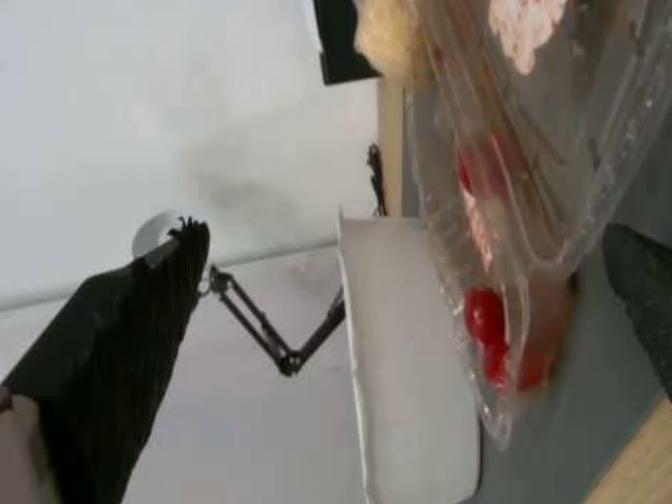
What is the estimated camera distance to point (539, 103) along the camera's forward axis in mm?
167

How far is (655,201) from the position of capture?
135 mm

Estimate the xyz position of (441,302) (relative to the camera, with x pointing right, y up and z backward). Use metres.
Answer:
(0.078, -0.028, -0.346)

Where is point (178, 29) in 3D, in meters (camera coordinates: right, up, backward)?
(-0.254, 0.271, -0.783)

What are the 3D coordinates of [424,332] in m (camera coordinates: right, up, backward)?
(0.064, -0.043, -0.337)

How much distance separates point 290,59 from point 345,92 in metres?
0.113

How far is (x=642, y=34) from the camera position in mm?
118

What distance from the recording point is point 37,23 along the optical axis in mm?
756

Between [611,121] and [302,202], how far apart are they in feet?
3.078

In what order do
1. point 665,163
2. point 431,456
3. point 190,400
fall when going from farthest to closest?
point 190,400 → point 431,456 → point 665,163

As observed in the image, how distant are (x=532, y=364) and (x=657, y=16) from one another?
4.52 inches

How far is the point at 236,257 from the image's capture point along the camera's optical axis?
3.759 feet

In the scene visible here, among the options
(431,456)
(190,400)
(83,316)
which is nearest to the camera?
(83,316)

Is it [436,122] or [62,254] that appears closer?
[436,122]

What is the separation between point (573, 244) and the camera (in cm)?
15.1

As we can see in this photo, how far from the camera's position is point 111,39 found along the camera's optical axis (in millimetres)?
782

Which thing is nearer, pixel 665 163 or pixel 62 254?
pixel 665 163

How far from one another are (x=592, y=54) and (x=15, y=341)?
1383 mm

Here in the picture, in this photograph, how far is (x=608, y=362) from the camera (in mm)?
173

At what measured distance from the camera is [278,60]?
2.732ft

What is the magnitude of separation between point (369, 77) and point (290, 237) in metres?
0.471

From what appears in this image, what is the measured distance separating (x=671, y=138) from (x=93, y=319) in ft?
0.479

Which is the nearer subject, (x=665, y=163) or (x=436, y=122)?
(x=665, y=163)
